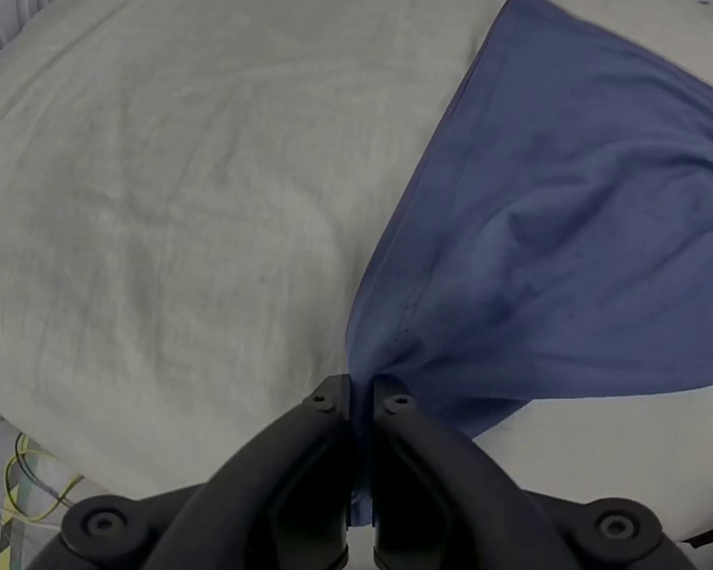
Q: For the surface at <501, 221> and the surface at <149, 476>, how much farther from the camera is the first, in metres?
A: Approx. 0.037 metres
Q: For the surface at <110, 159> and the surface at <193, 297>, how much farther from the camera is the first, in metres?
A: Approx. 0.047 metres
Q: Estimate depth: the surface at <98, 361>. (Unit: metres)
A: Approx. 0.156 metres
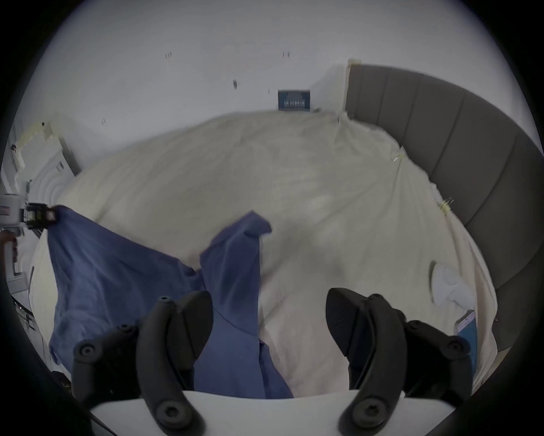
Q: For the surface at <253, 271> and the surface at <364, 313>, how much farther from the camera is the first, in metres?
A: Approx. 0.124 metres
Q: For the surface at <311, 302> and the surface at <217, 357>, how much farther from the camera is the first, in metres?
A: Approx. 0.047 metres
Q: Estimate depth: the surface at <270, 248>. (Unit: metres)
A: Approx. 0.217 metres
